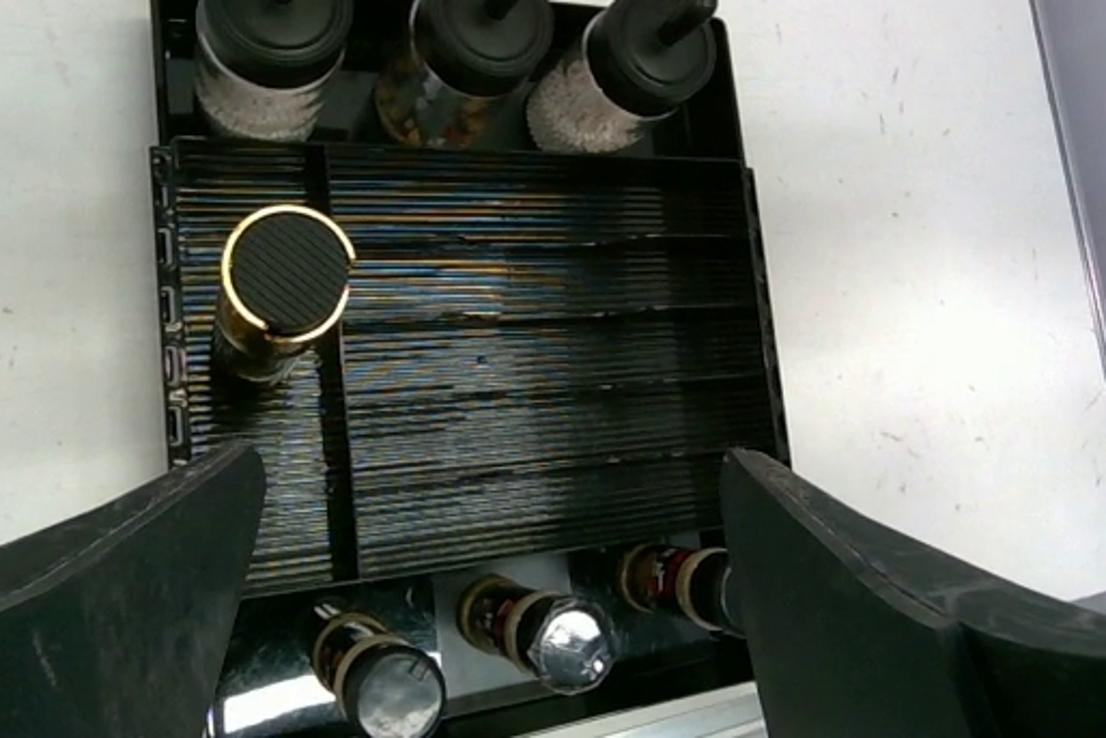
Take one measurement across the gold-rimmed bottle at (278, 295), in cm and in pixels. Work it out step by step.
Real size ≈ 3.9 cm
Edge pixels: (221, 289), (345, 303)
Apparent size = sqrt((345 - 221)^2 + (303 - 289)^2) = 125 px
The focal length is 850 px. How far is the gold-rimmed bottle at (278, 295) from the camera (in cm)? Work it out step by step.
Depth = focal length * real size / apparent size = 850 * 3.9 / 125 = 26.5 cm
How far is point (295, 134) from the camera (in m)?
0.431
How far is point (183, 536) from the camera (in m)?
0.119
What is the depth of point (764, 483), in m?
0.124
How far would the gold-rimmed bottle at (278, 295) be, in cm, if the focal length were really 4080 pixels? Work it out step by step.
Depth = focal length * real size / apparent size = 4080 * 3.9 / 125 = 127.3 cm
